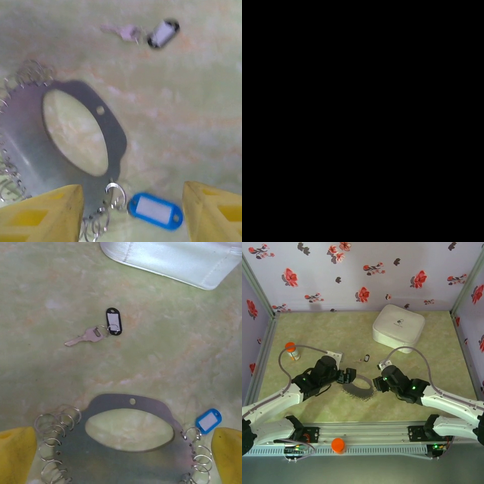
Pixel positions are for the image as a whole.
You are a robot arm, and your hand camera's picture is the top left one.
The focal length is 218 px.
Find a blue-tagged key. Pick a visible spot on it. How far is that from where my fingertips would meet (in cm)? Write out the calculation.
Where the fingertips would meet: at (132, 193), depth ≈ 9.3 cm
Blue-tagged key: at (155, 210), depth ≈ 19.5 cm
Ahead = object depth − fingertip depth = 19.5 − 9.3 = 10.2 cm
Right of the fingertips ≈ 2.2 cm
Down from the fingertips ≈ 5.6 cm
Total distance = √(ahead² + right² + down²) = √(10.2² + 2.2² + 5.6²) = 11.8 cm
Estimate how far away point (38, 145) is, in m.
0.231
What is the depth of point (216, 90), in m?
0.234
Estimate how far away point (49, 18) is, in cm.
29.4
